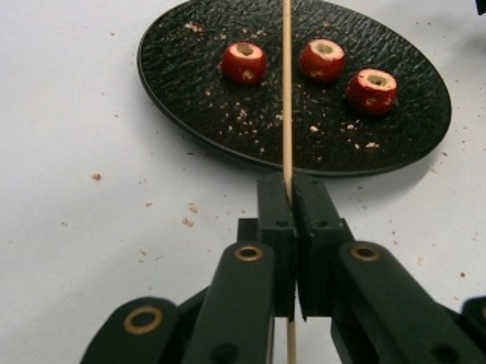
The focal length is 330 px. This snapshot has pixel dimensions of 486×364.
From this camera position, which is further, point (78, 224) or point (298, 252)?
point (78, 224)

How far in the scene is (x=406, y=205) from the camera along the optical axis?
181 mm

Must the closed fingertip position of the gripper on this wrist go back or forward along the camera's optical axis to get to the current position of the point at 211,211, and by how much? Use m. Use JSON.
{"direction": "forward", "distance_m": 0.053}

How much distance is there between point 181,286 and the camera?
14.1 centimetres

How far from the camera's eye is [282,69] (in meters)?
0.239

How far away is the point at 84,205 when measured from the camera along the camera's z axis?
0.528 ft

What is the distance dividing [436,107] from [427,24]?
188mm

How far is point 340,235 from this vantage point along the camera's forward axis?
0.245 ft

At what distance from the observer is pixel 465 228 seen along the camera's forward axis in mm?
175

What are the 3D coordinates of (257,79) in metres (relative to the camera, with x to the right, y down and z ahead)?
(0.010, -0.068, 0.218)

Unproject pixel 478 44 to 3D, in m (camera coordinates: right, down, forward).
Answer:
(0.240, -0.140, 0.324)

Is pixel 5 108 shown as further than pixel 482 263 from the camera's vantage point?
Yes

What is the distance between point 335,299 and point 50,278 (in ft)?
0.393

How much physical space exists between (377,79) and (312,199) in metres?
0.157

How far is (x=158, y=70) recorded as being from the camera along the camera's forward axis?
0.665 feet

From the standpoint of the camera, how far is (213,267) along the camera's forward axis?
148mm

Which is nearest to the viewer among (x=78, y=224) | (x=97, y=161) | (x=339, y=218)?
(x=339, y=218)

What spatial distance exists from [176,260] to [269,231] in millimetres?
83

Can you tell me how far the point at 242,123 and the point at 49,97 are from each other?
12.1cm

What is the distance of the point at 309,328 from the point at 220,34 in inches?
8.44

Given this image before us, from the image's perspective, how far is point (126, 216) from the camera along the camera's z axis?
0.524ft

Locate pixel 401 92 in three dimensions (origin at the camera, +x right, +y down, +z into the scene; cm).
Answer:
(11.2, -6.4, 22.8)

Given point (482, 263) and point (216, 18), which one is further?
point (216, 18)

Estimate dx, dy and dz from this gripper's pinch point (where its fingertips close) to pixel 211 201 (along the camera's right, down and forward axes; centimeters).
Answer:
(-2.9, 0.2, 5.7)

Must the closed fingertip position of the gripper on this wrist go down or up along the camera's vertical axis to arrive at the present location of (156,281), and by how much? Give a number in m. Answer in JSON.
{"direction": "down", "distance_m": 0.035}

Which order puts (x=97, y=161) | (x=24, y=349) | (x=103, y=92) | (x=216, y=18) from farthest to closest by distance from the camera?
(x=216, y=18)
(x=103, y=92)
(x=97, y=161)
(x=24, y=349)

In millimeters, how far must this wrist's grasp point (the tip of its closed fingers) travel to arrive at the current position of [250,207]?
58
